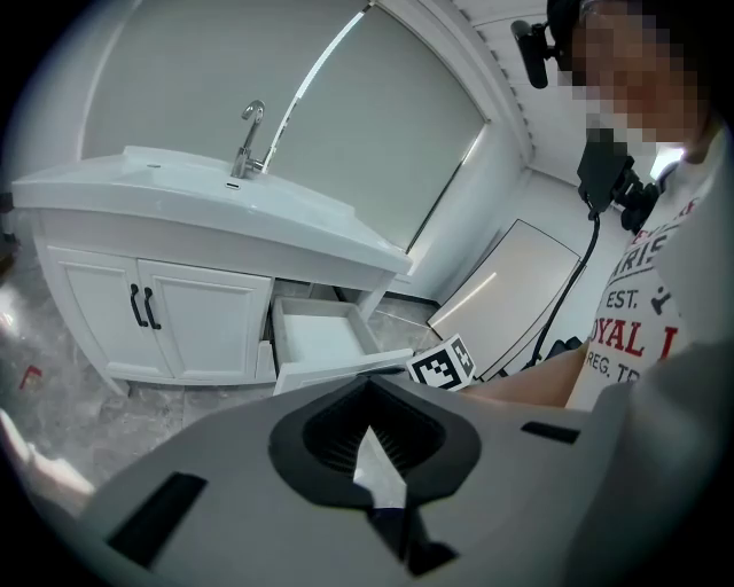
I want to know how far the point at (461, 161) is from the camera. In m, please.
approximately 1.69 m
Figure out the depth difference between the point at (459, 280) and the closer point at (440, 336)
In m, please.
approximately 0.63 m
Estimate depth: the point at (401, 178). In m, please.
approximately 1.61 m
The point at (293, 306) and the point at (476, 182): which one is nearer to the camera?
the point at (293, 306)
